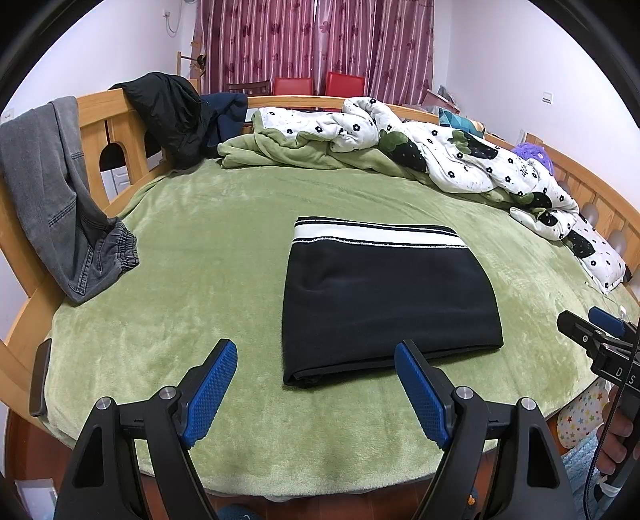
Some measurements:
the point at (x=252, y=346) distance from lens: 29.8 centimeters
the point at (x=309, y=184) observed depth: 69.5 centimeters
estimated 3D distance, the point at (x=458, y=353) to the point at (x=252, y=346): 28.5 centimeters
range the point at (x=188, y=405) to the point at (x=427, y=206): 73.6 centimeters
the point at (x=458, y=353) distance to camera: 29.9 centimeters
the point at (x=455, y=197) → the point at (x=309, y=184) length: 53.1 centimeters
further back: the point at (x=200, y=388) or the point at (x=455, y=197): the point at (x=455, y=197)
